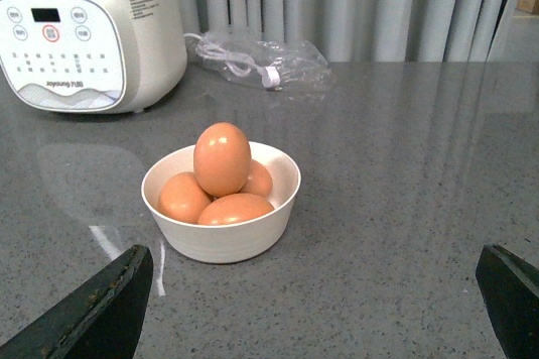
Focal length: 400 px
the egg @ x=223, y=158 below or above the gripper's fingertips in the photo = above
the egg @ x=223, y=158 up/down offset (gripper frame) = down 67 millimetres
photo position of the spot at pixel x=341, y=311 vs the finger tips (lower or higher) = lower
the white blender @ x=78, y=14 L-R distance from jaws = left 219 millimetres
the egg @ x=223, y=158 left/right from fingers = left 45 millimetres
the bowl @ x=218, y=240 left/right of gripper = left
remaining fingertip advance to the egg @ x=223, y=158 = 170 millimetres
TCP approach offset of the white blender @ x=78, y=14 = 370 millimetres
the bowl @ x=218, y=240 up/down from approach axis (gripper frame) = down 104 millimetres
